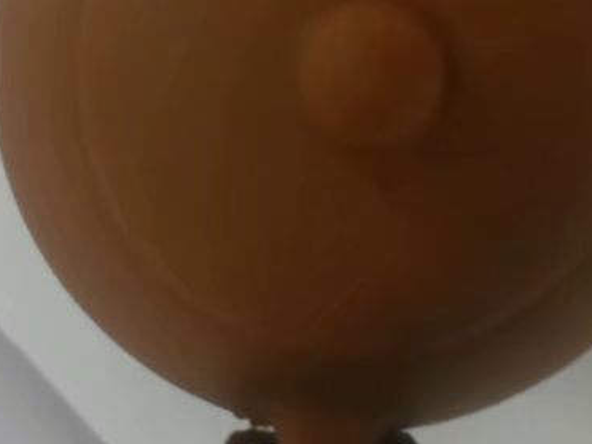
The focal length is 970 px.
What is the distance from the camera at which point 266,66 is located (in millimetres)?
97

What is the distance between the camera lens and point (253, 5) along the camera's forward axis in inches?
3.77

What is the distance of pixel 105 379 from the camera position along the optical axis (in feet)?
0.973

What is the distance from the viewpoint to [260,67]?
0.318 ft

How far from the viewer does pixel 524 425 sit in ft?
0.843

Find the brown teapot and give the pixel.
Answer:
(360, 120)

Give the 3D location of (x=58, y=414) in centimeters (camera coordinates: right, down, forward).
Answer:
(-8.1, 6.5, 33.1)

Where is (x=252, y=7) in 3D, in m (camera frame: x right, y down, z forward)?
(-0.004, -0.021, 0.096)

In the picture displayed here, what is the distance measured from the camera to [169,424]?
289 millimetres

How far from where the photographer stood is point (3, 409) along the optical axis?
1.085ft

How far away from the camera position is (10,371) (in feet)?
1.084
